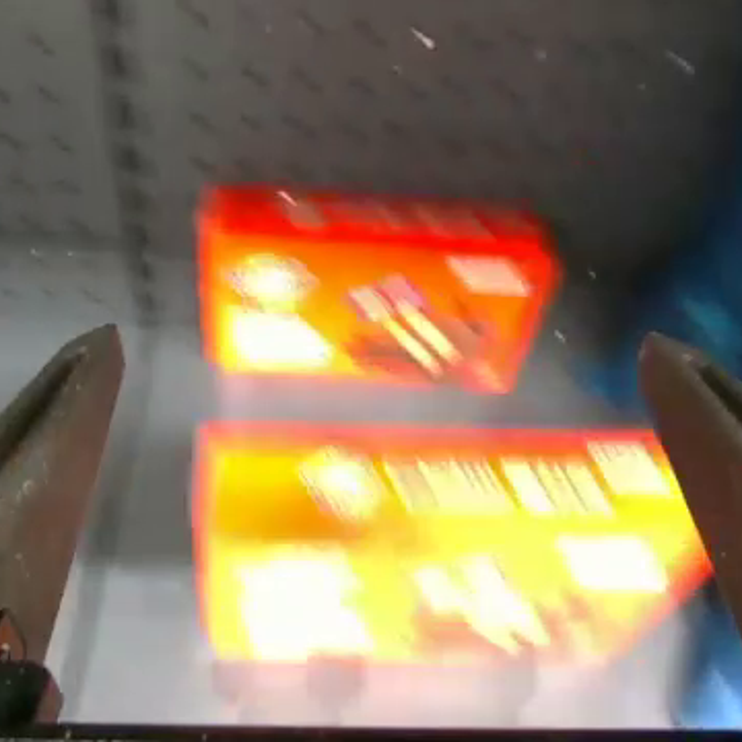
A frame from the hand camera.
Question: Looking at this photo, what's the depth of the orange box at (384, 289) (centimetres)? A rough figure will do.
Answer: I'd say 37 centimetres.

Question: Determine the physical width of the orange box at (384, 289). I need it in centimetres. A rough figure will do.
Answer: 11 centimetres or so.

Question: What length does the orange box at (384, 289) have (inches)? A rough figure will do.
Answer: It's about 8 inches long.

